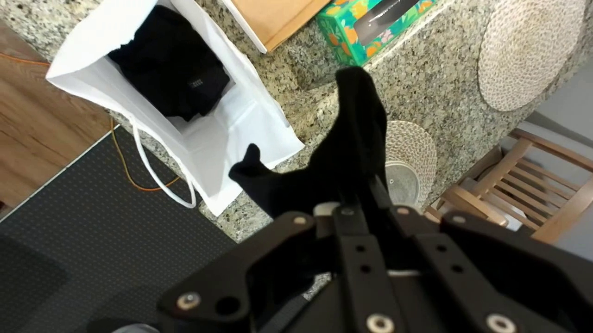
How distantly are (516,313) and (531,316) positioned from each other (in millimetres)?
10

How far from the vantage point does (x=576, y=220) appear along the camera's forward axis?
1.11 m

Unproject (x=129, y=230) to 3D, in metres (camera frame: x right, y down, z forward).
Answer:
(-0.817, 0.306, 1.636)

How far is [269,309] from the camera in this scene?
105 millimetres

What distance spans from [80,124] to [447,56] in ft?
4.50

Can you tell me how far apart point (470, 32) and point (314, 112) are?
1.368 feet

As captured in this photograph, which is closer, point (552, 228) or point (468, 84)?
point (468, 84)

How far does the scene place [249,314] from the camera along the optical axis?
0.286ft

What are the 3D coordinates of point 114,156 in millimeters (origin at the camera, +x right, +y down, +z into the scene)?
(-799, -46, 1475)

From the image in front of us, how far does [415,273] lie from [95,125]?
1587 millimetres

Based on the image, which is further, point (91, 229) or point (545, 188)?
point (91, 229)

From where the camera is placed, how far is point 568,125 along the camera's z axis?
1299 mm

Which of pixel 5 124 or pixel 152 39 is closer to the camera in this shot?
pixel 152 39

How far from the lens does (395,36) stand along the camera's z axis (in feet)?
2.34

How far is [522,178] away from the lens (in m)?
1.34

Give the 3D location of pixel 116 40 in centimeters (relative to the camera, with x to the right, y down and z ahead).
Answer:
(-16.6, -11.6, 31.0)

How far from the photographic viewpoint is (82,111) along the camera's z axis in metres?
1.37

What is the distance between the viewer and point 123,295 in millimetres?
1764

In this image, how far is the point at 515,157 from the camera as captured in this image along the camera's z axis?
134.9 centimetres

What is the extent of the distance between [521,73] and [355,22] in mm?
545

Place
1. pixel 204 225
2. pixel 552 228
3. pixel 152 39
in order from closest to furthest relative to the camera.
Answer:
pixel 152 39 → pixel 552 228 → pixel 204 225

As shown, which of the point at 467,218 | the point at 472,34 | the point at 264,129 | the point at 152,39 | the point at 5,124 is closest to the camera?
the point at 467,218

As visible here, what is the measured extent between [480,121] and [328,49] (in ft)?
1.56
